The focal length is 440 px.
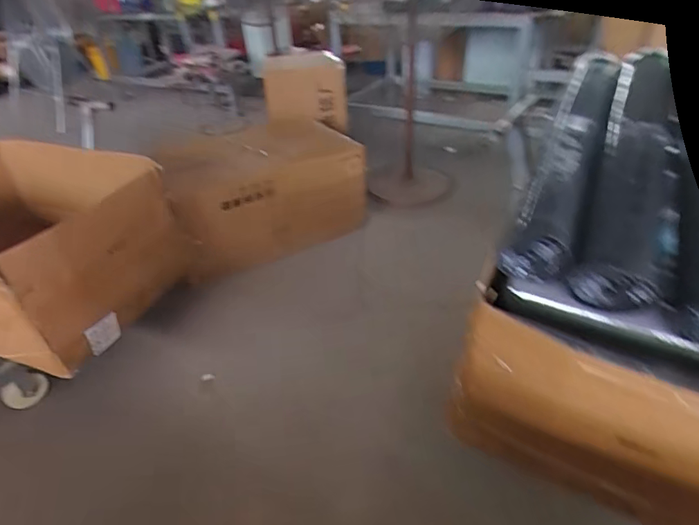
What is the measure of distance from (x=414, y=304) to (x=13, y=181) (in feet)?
6.167

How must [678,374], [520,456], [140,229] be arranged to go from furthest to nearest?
[140,229], [520,456], [678,374]

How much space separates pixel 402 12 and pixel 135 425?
184.9 centimetres

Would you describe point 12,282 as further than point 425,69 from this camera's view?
No

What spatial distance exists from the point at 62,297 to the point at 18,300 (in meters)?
0.097

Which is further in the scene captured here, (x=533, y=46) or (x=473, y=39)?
(x=473, y=39)

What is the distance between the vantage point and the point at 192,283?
1.542 metres

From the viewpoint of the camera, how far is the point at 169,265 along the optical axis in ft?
4.763

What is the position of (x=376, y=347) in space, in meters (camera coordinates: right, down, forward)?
(0.128, 0.396, 2.077)

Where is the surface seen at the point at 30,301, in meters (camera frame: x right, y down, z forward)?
(-0.820, 0.100, 1.142)

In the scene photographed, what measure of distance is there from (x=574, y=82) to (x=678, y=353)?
2.256ft

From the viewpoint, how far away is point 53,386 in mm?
1487

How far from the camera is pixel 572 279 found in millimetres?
757

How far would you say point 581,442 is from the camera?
77.8cm

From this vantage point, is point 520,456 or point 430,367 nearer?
point 520,456

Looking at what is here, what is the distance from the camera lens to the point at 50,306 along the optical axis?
116.6cm

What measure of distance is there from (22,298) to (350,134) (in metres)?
1.593

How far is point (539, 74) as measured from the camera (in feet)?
8.375

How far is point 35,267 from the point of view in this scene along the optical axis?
113.5 cm

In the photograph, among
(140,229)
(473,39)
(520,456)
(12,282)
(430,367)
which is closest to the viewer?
(520,456)

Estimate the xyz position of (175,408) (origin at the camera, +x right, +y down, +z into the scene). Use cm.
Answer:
(-59.0, 49.4, 150.7)

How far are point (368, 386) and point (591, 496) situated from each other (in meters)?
1.292

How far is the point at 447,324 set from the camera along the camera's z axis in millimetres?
2047
